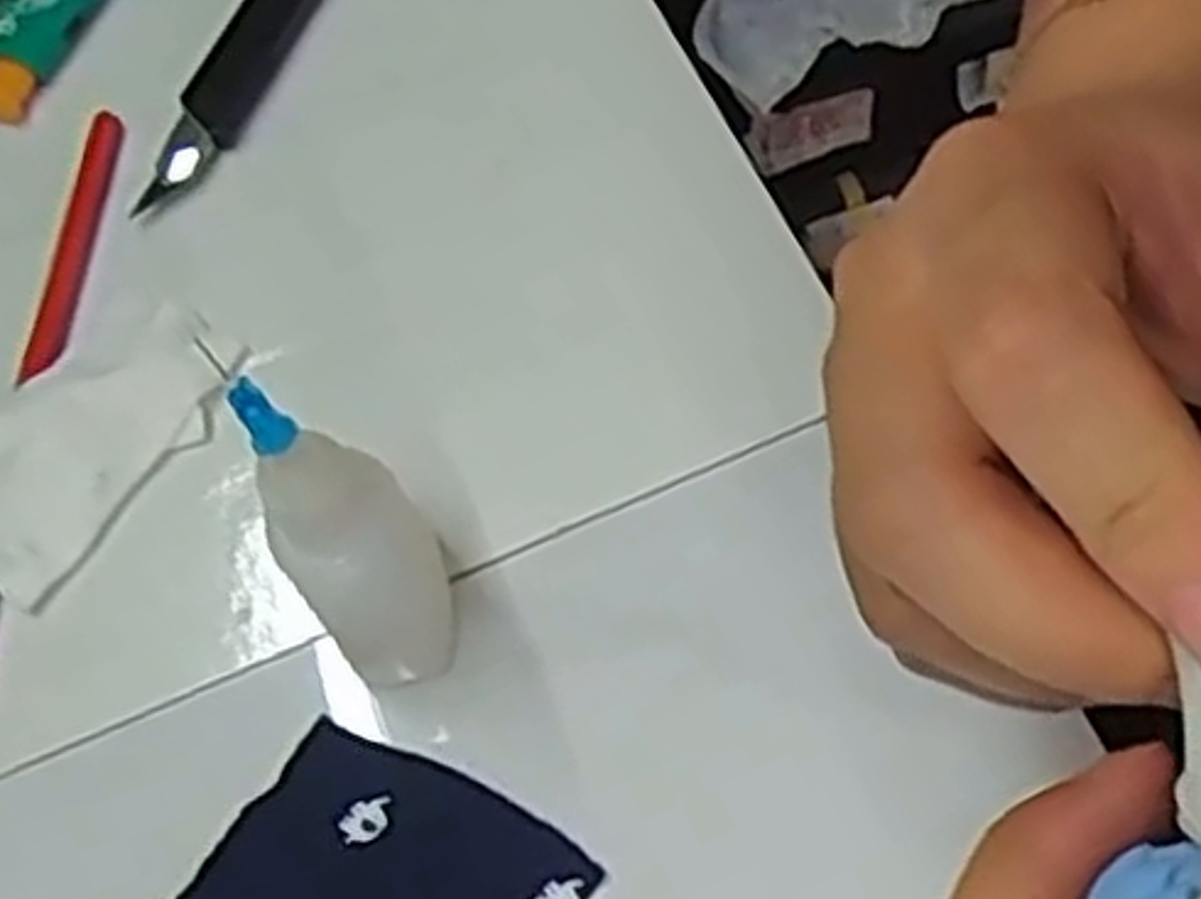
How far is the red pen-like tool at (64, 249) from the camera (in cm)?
35.1
